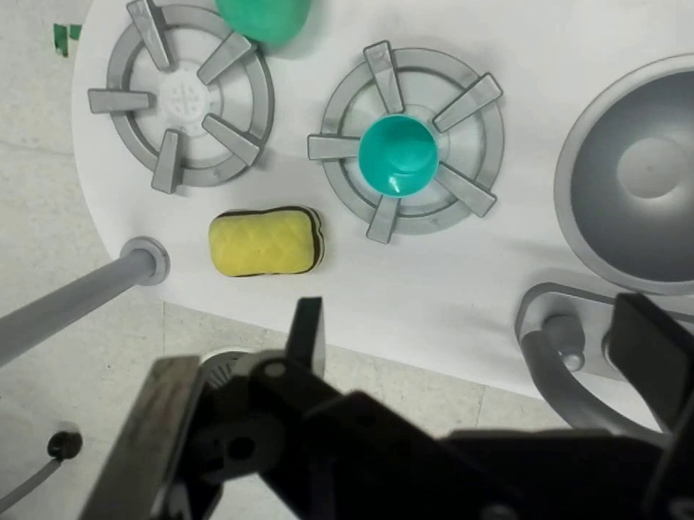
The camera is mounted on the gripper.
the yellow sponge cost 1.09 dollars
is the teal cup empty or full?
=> it looks empty
From the yellow sponge at <262, 242>, how far is the toy burner grate at <469, 102>, in cm? Format: JSON
=> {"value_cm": 19.4}
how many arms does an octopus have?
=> an octopus has eight arms.
What's the camera depth reading for the toy burner grate at <469, 102>, in cm? Format: JSON
=> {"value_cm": 38.3}
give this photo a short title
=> play kitchen counter from above
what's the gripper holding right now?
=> nothing
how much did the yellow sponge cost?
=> the yellow sponge cost 1.09 dollars.
does the point at <683, 431> sit closer to the lens than the yellow sponge at <262, 242> does
Format: JSON
=> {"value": true}
